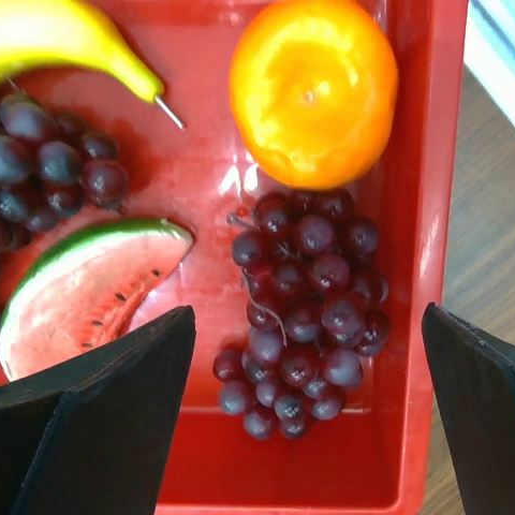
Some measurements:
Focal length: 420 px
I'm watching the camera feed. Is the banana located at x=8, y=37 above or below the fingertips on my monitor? above
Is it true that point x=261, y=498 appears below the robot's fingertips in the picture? yes
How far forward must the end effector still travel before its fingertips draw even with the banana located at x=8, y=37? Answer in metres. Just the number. 0.128
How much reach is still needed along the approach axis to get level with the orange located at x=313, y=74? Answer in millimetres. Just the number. 94
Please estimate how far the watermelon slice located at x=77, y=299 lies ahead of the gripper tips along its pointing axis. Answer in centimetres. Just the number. 5.6
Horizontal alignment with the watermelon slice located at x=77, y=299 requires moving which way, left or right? left
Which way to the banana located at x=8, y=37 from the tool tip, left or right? left
